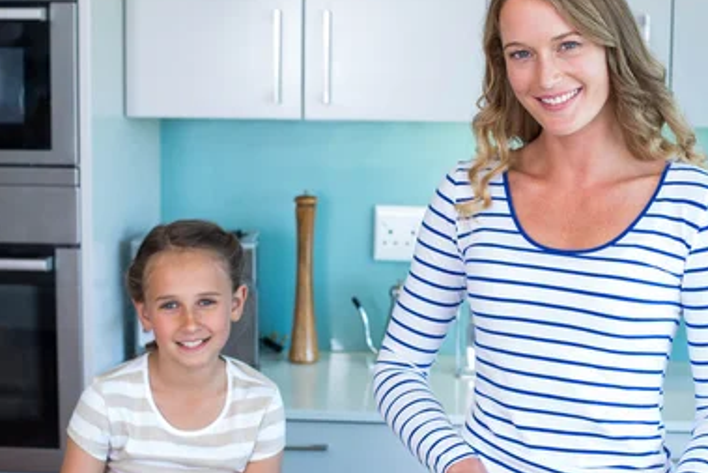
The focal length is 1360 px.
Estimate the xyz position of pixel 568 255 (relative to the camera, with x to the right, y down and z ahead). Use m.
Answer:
(0.25, 0.02, 1.60)

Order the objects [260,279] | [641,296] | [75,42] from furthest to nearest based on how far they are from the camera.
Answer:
[260,279] > [75,42] > [641,296]

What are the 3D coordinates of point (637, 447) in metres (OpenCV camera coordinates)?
(0.34, 0.25, 1.59)

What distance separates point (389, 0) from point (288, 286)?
788 mm

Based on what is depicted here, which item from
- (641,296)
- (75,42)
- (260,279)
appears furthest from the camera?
(260,279)

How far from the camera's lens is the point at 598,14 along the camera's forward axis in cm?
156

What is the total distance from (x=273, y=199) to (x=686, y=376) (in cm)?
105

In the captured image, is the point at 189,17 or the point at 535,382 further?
the point at 189,17

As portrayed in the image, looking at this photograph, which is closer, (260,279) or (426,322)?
(426,322)

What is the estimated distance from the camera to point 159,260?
6.56ft

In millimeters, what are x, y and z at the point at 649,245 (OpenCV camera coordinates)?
(341, 11, 1562)

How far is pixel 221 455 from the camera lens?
1.97 meters

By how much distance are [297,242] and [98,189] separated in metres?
0.58

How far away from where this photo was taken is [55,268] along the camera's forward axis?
2667mm

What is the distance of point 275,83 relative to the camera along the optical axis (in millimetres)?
2853

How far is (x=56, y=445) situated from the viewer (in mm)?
2701

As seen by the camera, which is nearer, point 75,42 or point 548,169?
point 548,169

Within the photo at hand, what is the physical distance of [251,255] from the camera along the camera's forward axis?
2966 millimetres

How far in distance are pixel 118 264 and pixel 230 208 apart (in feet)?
1.63

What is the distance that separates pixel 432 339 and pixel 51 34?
1228 millimetres

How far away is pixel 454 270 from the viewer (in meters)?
1.72

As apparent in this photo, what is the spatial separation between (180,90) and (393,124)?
22.0 inches

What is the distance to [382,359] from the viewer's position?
1767mm
